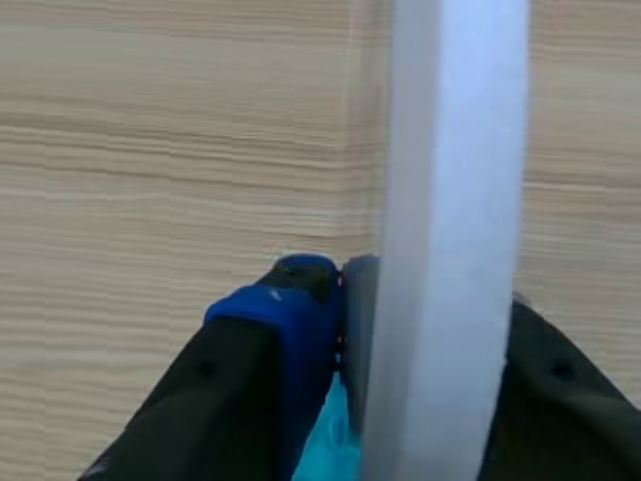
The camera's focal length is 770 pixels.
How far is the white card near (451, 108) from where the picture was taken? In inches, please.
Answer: 2.9 inches.
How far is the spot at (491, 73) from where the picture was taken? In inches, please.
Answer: 2.9 inches.
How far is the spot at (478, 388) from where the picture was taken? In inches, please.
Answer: 3.1 inches.
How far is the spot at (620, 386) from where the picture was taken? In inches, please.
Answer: 8.7 inches.
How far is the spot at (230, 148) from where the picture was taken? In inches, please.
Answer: 11.2 inches.
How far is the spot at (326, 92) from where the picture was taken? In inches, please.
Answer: 12.0 inches.
